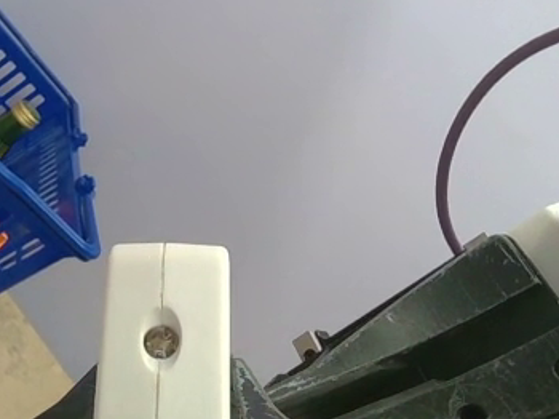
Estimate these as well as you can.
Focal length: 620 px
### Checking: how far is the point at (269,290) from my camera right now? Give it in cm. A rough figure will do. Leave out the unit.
79

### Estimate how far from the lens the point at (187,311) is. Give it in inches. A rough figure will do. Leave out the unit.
4

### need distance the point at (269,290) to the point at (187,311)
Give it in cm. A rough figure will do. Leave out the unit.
70

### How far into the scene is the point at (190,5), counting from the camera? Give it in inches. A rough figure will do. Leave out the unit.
31

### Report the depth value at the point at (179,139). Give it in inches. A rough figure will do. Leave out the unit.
31

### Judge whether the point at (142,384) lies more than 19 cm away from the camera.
No.

